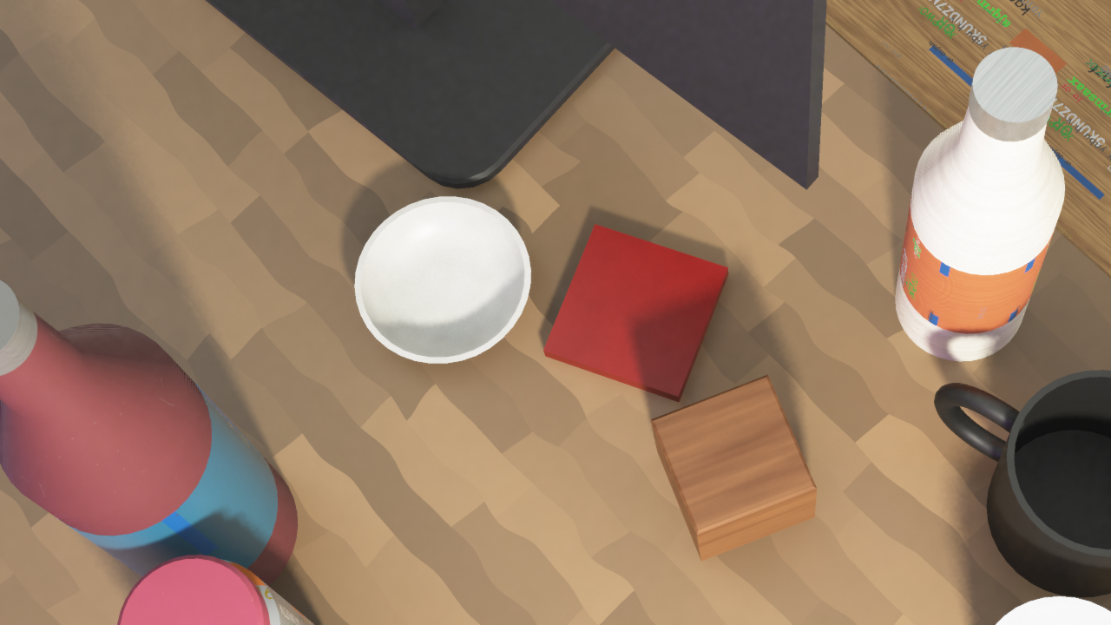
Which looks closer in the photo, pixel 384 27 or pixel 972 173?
pixel 972 173

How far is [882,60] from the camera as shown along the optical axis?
1902mm

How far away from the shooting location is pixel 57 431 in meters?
0.708

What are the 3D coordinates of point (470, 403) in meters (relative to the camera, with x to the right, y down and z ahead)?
(-0.041, 0.043, 0.937)

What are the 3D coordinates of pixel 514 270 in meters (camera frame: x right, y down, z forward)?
(-0.020, -0.020, 0.946)

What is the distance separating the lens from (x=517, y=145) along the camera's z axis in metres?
0.970

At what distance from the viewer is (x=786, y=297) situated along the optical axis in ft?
3.078

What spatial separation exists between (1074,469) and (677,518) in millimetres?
180

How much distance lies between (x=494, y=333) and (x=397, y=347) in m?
0.046

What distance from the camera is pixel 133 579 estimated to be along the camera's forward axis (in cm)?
92.6

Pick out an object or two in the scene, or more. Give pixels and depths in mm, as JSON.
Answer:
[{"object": "bottle", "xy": [982, 213], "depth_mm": 772}]

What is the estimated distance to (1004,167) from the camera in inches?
29.30

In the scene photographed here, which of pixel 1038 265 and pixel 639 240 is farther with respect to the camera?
pixel 639 240

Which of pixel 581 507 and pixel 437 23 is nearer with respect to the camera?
pixel 581 507

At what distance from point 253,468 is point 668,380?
199mm

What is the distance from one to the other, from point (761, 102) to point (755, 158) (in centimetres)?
15.4

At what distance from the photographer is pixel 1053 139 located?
6.089 feet

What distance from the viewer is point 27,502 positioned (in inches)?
37.18
